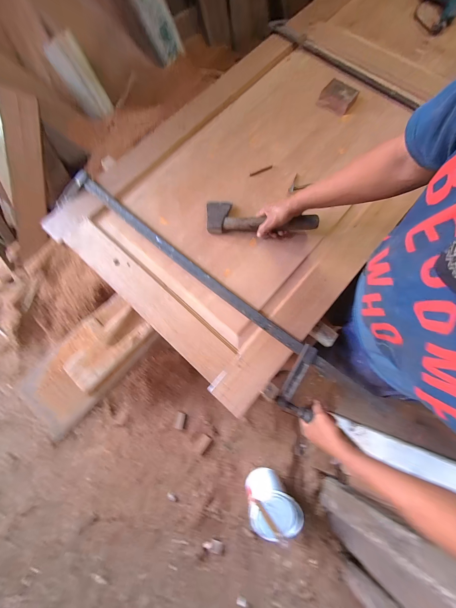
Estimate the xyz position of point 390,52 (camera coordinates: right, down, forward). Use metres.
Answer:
(0.621, -0.959, 0.865)

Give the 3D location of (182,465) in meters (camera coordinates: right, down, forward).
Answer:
(-0.237, 0.836, 1.177)

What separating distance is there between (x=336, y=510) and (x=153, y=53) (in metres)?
2.251

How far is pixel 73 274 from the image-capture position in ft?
2.992

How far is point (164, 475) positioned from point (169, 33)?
6.759 feet

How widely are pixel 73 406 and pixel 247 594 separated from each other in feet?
4.294

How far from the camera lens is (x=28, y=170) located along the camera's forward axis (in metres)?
0.921

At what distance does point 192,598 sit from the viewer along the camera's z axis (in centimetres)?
108.8

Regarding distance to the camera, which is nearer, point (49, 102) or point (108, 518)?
point (49, 102)

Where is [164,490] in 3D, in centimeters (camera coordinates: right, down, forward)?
(-32.4, 94.9, 115.3)

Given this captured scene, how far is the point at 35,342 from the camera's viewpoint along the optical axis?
1.228 m

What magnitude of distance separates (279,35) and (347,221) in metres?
0.843

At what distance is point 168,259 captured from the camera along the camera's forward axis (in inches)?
25.71

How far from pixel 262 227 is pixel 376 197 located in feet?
0.859

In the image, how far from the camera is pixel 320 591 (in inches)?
42.41

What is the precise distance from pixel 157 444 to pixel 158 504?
0.273 m

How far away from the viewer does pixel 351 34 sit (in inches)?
34.18

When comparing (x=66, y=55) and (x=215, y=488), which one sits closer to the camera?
(x=66, y=55)

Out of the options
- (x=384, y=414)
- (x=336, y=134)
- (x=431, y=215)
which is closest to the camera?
(x=431, y=215)

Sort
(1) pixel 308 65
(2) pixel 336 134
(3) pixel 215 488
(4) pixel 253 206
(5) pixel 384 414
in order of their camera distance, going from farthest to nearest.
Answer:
(3) pixel 215 488 > (5) pixel 384 414 > (1) pixel 308 65 > (2) pixel 336 134 > (4) pixel 253 206

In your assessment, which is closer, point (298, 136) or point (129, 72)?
point (298, 136)

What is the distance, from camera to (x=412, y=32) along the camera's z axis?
0.881 m

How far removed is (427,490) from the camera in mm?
364
